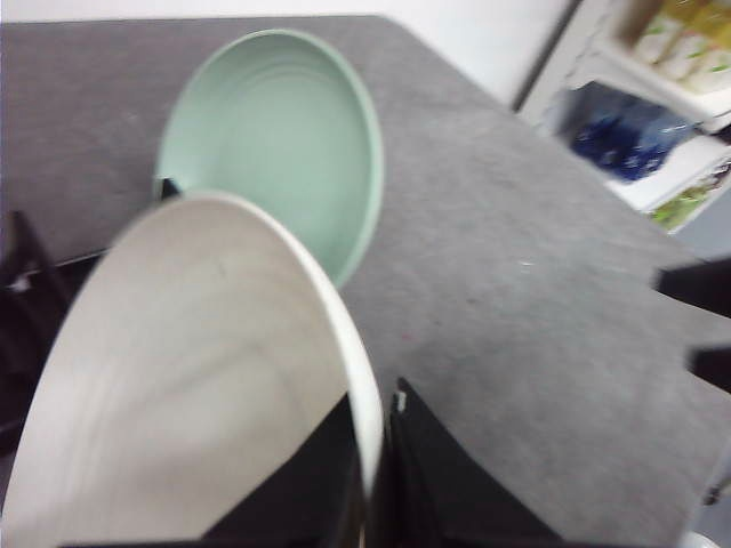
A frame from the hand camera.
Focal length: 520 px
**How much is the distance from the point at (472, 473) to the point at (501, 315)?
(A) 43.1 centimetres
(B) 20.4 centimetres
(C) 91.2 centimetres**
A

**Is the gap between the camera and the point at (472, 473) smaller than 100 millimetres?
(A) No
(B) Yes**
B

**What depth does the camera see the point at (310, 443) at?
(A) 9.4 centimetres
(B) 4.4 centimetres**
A

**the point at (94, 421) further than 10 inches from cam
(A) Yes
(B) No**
B

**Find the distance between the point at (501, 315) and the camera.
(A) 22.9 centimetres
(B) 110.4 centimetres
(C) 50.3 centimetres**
C

